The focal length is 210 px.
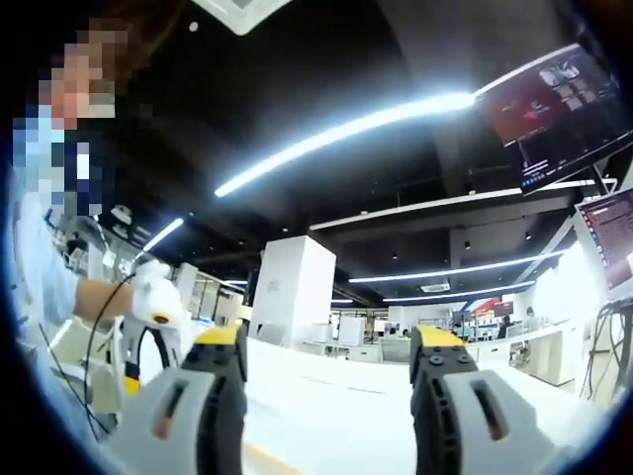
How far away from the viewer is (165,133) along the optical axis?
2.10 m

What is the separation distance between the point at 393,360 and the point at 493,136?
2.93 m

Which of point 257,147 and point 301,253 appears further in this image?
point 301,253

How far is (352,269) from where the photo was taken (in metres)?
5.09

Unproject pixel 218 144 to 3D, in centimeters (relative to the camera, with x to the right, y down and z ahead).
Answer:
(-155.9, -132.8, 240.7)

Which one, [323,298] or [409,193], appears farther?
[323,298]

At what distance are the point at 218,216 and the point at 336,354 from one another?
11.171 feet

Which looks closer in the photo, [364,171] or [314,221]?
[364,171]

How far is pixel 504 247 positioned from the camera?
3480 millimetres

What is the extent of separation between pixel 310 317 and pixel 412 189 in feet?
8.51

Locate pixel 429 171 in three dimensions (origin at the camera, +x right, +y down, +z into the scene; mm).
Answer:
(1375, -925, 2501)

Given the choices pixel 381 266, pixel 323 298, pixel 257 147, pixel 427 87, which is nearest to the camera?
pixel 427 87

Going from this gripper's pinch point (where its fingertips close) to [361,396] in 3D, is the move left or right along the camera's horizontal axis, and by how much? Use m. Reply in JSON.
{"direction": "right", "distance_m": 0.073}

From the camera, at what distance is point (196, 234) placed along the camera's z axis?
14.626 feet

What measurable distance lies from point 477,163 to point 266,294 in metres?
3.88

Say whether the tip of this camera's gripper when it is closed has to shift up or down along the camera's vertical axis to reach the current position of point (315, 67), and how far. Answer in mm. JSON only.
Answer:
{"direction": "up", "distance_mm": 1747}

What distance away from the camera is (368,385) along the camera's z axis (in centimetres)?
53.8

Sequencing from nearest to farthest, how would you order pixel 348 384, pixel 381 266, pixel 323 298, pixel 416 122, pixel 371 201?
pixel 348 384 → pixel 416 122 → pixel 371 201 → pixel 323 298 → pixel 381 266

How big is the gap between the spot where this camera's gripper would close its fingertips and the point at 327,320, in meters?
3.83

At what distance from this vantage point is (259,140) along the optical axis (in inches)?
93.13

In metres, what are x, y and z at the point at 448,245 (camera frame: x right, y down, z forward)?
(2.465, 0.135, 3.794)

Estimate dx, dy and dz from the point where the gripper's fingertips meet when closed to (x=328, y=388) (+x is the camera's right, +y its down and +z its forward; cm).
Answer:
(-1.2, 37.3, 36.0)

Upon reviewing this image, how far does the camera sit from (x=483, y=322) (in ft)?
15.54

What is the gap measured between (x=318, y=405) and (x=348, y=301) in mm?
4732

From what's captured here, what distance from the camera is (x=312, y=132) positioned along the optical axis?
7.375ft

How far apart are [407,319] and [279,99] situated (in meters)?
5.38

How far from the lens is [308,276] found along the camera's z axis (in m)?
3.48
